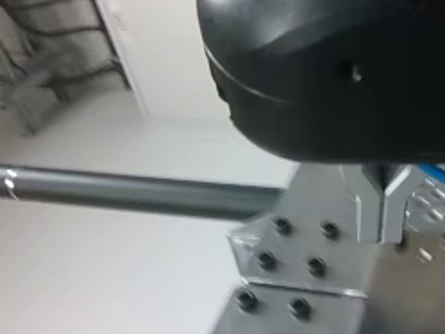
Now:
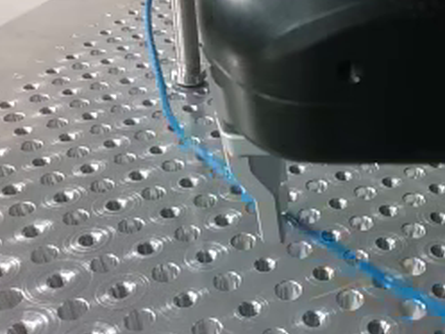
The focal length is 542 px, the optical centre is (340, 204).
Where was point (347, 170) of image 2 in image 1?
out of view
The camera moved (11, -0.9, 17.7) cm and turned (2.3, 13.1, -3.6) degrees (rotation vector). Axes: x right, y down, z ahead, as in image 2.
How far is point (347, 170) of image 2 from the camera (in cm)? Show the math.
Same point in image 1: out of view, so can't triangulate
Depth by eye ≈ 23.3 cm
